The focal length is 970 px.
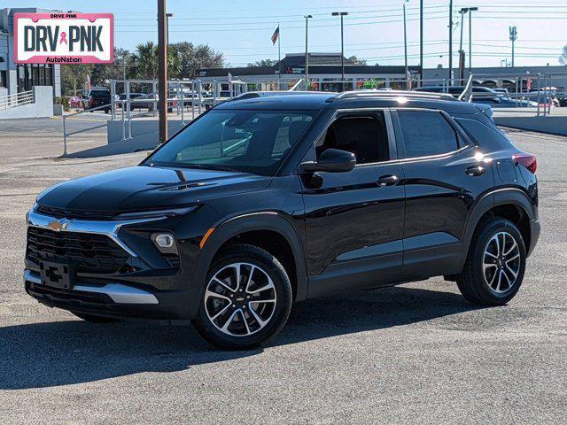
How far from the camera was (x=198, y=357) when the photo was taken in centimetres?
636

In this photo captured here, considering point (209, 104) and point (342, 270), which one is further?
point (209, 104)

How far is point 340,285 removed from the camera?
275 inches

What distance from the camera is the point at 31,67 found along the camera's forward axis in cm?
7538

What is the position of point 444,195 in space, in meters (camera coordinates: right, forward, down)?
(1.26, 7.58, -0.14)

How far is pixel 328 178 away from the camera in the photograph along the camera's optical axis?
687cm

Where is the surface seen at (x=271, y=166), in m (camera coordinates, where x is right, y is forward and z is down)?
(-0.08, 6.83, -0.32)

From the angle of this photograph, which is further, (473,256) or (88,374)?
(473,256)

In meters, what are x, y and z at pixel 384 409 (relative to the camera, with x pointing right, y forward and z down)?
(0.55, 5.29, 1.07)

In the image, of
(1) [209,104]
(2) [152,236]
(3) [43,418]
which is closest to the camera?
(3) [43,418]

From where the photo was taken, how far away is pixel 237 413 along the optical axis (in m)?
5.19

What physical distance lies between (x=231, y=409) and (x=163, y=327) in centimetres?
208

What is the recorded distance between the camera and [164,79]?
22250mm

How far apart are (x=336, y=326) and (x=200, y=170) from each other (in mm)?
1560

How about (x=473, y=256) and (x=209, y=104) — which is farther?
(x=209, y=104)

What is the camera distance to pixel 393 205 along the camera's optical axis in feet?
23.7

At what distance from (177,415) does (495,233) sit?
3.74 meters

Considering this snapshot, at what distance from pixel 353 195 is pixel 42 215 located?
2.18m

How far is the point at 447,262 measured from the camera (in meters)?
7.64

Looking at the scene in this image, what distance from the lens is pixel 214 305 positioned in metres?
6.38

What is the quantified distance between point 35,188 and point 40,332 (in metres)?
11.5

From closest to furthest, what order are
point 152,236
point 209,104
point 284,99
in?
point 152,236
point 284,99
point 209,104

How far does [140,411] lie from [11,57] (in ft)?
231
